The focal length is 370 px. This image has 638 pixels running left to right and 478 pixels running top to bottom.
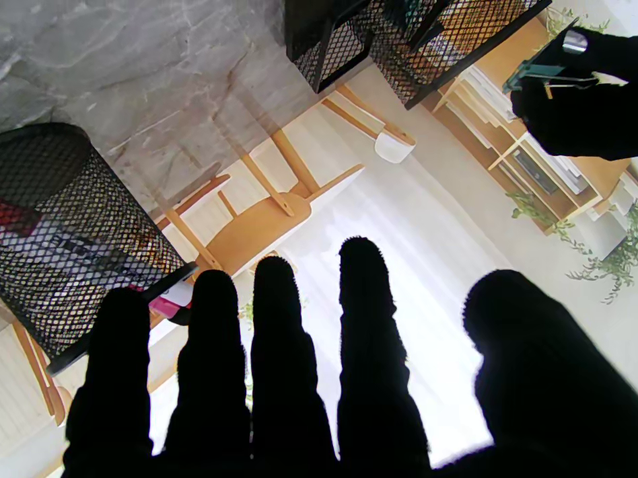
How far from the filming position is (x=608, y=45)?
0.874 ft

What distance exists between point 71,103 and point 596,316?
0.599 metres

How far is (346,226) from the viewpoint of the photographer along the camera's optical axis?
47.8 cm

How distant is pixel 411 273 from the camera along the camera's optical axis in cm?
47.1

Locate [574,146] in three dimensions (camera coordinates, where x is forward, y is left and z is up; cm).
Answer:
(29.6, -19.9, 7.2)

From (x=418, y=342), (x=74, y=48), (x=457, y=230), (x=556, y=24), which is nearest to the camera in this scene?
(x=74, y=48)

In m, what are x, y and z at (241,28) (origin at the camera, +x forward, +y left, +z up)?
(0.215, 0.046, 0.125)

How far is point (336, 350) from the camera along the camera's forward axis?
0.441 m

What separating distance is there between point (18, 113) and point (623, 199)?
688 mm

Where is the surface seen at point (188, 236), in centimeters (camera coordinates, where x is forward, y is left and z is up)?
(46.8, 17.0, 0.2)

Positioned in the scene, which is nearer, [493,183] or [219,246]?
[219,246]

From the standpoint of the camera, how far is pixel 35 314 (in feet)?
0.529

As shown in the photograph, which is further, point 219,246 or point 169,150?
point 219,246

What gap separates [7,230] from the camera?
159 mm

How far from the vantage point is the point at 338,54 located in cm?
26.4

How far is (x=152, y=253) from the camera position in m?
0.190

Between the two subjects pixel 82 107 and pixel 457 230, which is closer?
pixel 82 107

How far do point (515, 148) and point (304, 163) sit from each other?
11.66 inches

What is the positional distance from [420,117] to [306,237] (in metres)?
0.239

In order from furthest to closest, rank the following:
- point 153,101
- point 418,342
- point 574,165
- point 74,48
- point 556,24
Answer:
point 556,24 > point 574,165 > point 418,342 > point 153,101 > point 74,48

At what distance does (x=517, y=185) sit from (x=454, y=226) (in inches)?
4.37

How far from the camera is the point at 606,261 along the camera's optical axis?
50.9cm

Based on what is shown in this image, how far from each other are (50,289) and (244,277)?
29.5 cm
